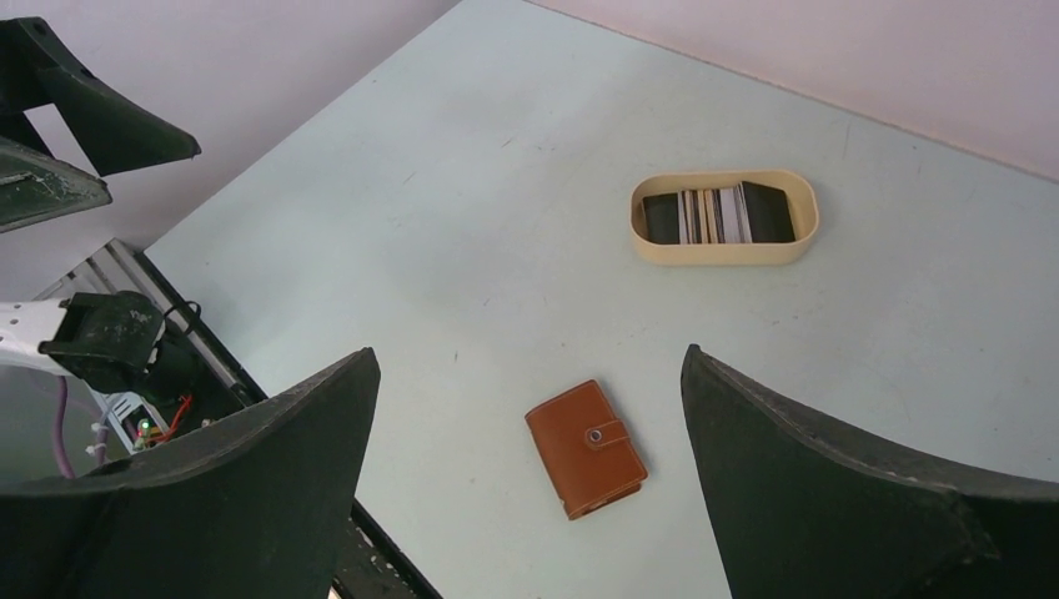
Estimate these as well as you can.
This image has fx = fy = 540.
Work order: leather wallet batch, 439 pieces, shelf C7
### Estimate the real-world distance between the card holder at (585, 447) and the thing at (714, 216). I need it in centimetres. Round it. Number only.
28

### What distance separates the tray at (724, 253) from the camera? I need it in centimetres. Round it. Number only.
55

### From this photo, how wide is the card holder at (585, 447)? I need it in centimetres. Round it. Number only.
8

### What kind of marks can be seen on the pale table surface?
The table surface has small scattered scratches and scuffs.

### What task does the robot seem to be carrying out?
It seems to be getting ready to pick up the brown wallet-like item from the table.

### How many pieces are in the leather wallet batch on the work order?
439 pieces

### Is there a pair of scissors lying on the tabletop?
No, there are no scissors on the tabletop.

